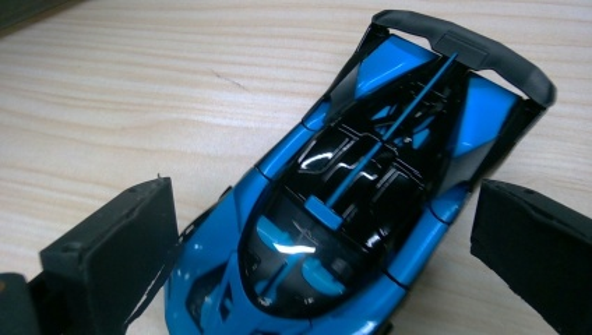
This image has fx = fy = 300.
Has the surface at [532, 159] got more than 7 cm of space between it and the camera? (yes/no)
Yes
